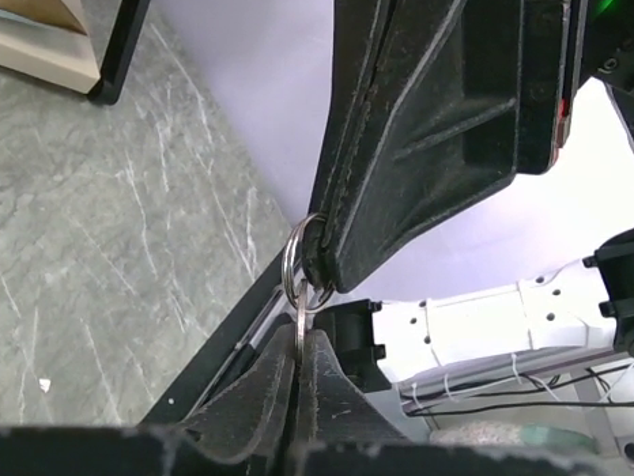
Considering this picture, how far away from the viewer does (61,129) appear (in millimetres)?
465

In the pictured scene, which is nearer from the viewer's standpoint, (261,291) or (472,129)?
(472,129)

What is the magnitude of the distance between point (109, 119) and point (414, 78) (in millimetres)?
457

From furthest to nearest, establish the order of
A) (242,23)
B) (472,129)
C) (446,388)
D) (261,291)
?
1. (446,388)
2. (242,23)
3. (261,291)
4. (472,129)

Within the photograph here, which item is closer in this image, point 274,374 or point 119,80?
point 274,374

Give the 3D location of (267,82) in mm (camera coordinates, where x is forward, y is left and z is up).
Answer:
(721, 65, 205)

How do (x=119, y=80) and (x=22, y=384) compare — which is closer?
(x=22, y=384)

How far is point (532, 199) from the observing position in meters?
0.693

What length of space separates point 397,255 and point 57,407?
524 millimetres

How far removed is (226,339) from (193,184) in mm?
175

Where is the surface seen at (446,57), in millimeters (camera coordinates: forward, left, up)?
(146, -35, 48)

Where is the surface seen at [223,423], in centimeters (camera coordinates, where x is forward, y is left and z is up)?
(8.0, 1.4, -2.8)

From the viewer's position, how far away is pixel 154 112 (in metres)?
0.584

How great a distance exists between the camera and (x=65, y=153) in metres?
0.459

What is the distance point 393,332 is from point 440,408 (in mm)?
435

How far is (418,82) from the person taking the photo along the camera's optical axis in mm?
128

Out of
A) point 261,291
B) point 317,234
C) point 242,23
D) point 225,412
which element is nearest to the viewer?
point 225,412

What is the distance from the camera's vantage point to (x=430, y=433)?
86.1 cm

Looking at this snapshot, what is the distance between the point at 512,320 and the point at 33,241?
38.0cm

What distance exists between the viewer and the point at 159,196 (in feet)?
1.766

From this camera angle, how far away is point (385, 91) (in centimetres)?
12.8

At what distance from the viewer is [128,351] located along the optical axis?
431mm

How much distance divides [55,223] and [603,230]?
2.088 ft
